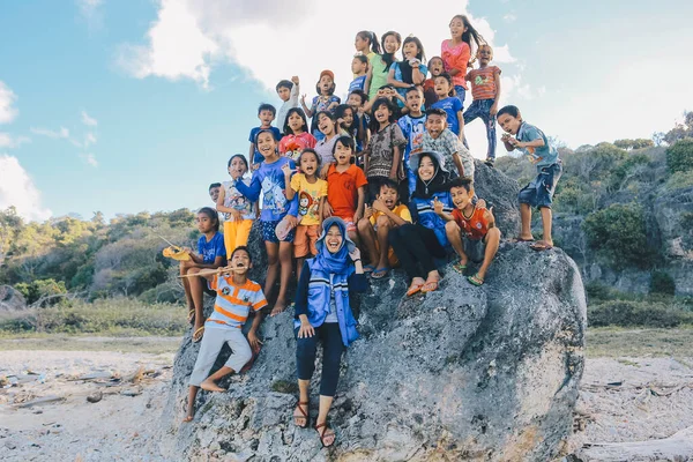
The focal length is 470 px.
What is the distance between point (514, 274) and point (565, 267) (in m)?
0.49

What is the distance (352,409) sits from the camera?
3.97 metres

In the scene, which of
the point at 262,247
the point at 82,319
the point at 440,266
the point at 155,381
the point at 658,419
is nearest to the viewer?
the point at 440,266

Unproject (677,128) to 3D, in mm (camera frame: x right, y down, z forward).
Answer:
(25069, -7744, 35594)

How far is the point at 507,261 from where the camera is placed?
448 cm

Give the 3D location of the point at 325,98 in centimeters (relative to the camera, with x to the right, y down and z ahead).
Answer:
(-30, -185, 655)

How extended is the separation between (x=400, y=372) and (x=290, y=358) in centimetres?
111

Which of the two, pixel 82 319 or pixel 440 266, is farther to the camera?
pixel 82 319

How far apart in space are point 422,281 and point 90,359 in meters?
9.54

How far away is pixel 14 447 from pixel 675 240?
2304 centimetres

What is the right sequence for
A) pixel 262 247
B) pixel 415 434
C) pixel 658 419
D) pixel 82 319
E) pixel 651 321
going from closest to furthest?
1. pixel 415 434
2. pixel 262 247
3. pixel 658 419
4. pixel 651 321
5. pixel 82 319

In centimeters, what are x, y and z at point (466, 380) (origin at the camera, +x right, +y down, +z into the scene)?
(100, 125, 394)

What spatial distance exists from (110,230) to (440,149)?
159 feet

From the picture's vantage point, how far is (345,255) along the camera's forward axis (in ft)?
13.9

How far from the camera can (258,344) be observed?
4.61m

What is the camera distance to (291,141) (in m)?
5.79

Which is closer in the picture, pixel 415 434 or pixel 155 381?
pixel 415 434

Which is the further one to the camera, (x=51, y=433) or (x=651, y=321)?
(x=651, y=321)

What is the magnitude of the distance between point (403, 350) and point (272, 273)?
179cm

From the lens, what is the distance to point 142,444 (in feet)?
17.6

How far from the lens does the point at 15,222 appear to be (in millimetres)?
37938

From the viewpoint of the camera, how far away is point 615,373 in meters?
8.64

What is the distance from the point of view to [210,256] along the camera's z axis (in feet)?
17.5
